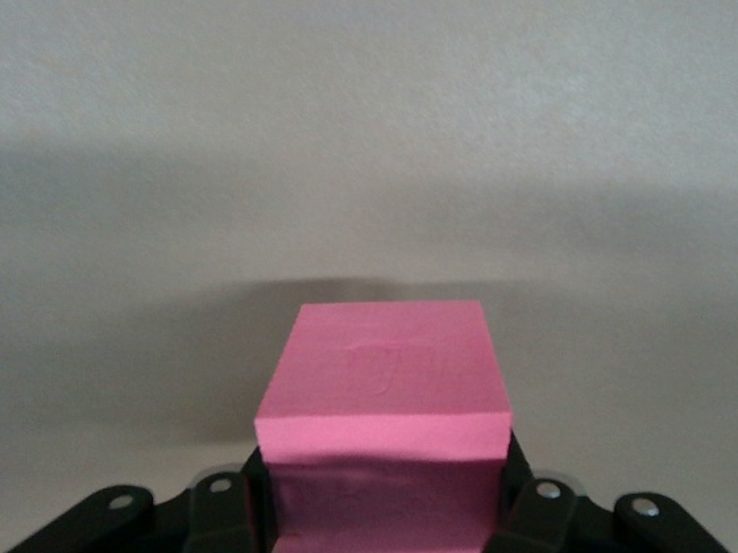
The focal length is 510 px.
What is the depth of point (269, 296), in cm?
21.7
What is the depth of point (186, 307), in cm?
21.1
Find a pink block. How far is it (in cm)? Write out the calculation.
Pixel: (385, 418)
Endpoints: (257, 437), (509, 437)
Size in the image = 509 - 257 = 252 px
Physical size ≈ 5.9 cm
Distance = focal length × physical size / size in the image = 510 × 5.9 / 252 = 11.9 cm
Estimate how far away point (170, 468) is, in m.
0.225
